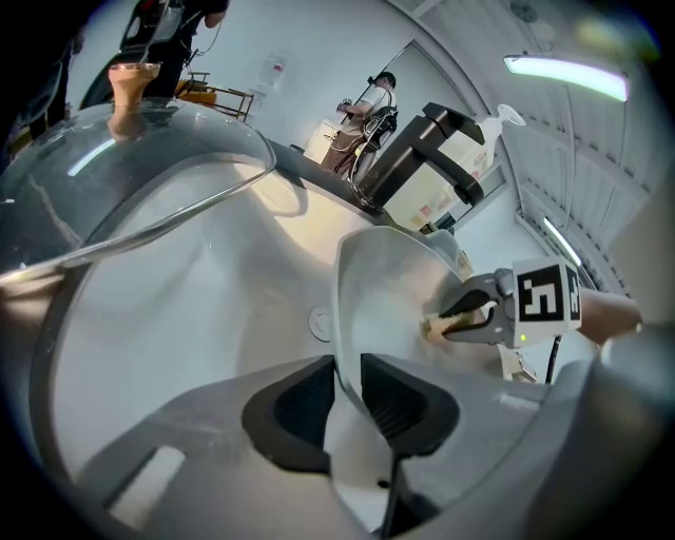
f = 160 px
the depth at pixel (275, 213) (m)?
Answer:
0.18 m
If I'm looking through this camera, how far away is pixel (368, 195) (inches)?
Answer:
9 in
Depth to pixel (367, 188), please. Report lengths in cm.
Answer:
22 cm
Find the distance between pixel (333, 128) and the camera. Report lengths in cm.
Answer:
142 cm
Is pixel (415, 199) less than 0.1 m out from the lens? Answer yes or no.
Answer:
no
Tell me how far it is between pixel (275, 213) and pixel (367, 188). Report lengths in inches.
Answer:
5 in
